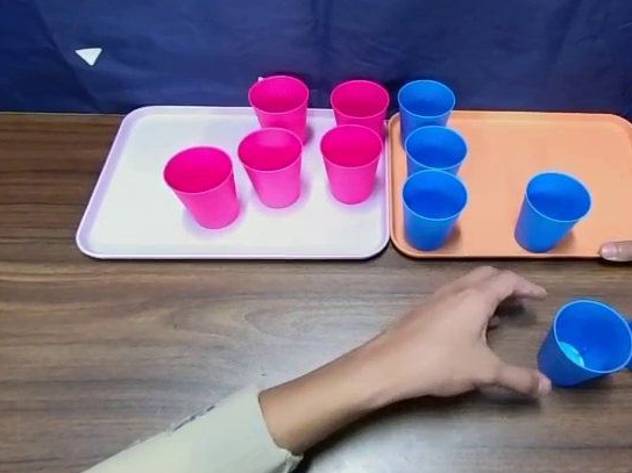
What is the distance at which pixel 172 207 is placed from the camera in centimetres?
59.3

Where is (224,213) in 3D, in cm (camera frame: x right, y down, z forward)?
(-8.9, -2.6, 55.9)

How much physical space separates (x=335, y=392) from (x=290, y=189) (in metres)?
0.259

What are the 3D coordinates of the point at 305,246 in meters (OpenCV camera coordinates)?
(-0.009, 0.010, 0.564)

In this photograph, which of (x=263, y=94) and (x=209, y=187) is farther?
(x=263, y=94)

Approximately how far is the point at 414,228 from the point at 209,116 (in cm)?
29.5

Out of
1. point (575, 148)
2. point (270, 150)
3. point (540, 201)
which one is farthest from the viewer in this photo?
point (575, 148)

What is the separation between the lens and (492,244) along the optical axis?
558 mm

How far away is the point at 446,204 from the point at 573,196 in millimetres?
119

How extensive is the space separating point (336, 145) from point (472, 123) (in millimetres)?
233

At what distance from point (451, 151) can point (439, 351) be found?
226 mm

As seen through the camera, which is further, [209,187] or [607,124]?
[607,124]

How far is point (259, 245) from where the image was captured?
1.869 feet

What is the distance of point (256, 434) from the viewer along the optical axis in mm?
379

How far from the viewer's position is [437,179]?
0.505 m

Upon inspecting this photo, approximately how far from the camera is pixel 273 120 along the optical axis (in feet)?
1.890

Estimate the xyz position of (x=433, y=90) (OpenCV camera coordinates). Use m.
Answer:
(0.125, -0.173, 0.565)

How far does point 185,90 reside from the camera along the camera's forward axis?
643 millimetres

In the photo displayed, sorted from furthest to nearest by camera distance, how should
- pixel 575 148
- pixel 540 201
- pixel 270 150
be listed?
1. pixel 575 148
2. pixel 270 150
3. pixel 540 201

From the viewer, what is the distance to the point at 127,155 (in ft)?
2.040

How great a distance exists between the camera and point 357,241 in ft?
1.842

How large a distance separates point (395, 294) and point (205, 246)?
0.639ft

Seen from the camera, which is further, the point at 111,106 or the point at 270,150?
the point at 111,106
